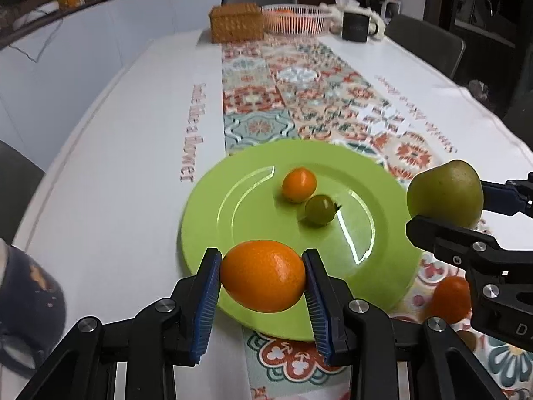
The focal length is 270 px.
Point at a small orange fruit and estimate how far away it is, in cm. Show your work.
Position in the image: (298, 185)
Endpoints: (288, 202), (308, 169)
Apparent size = √((308 - 288)² + (202 - 169)²) = 39 px
True size ≈ 3.7 cm
Depth = focal length × true size / apparent size = 270 × 3.7 / 39 = 25.6 cm
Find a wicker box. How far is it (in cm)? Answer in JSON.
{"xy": [237, 22], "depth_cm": 66.5}
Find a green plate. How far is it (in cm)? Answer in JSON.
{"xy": [378, 267], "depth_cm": 20.3}
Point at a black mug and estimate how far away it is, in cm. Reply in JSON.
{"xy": [356, 26], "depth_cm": 68.0}
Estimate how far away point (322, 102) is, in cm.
42.0
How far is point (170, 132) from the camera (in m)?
0.374
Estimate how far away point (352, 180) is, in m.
0.274
